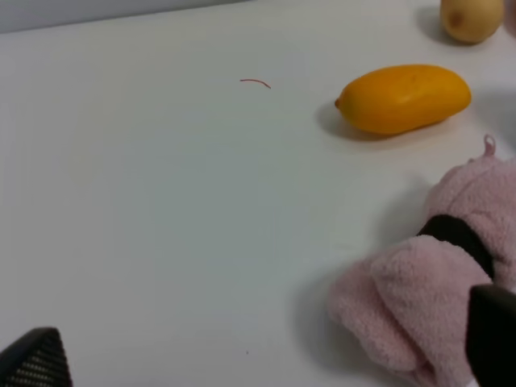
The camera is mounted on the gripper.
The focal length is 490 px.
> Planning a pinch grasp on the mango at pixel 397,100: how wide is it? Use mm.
57 millimetres
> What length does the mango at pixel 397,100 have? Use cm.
10.9 centimetres
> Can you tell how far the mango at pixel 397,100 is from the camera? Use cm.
41.7 centimetres
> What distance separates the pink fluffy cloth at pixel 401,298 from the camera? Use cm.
26.8 centimetres
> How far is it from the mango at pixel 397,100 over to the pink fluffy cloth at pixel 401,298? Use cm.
20.5 centimetres
